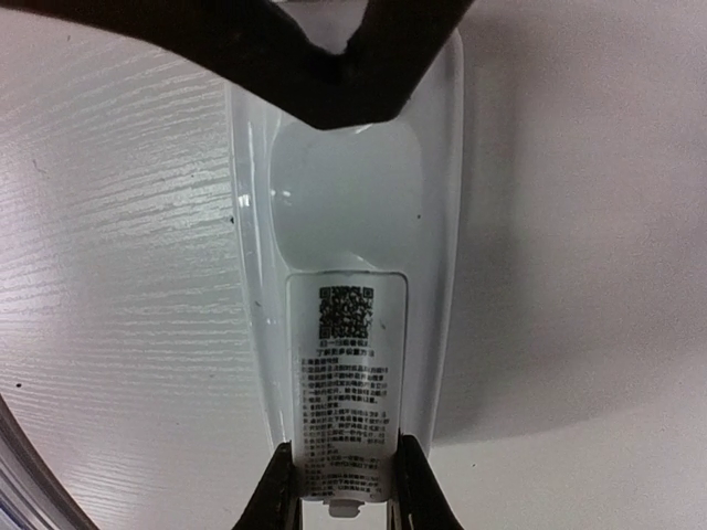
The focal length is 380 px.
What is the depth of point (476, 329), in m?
0.10
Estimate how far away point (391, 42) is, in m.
0.04
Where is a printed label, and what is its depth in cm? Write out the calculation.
Location: (347, 317)
Opposite edges: (294, 387), (400, 387)
Apparent span = 400 - 294 = 106 px
Physical span ≈ 2.3 cm
Depth = focal length * physical span / apparent span = 380 * 2.3 / 106 = 8.2 cm
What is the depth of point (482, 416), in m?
0.12
